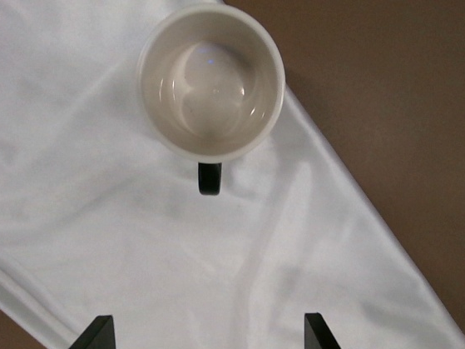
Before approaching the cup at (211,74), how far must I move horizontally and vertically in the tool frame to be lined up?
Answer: 0.2 inches to the left and 6.1 inches up
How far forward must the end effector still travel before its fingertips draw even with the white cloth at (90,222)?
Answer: About 6.0 inches
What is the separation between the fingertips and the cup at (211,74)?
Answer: About 8.0 inches
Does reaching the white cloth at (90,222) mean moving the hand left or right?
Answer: Left
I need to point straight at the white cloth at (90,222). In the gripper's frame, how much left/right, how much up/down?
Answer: 4.9 inches to the left and 0.8 inches up
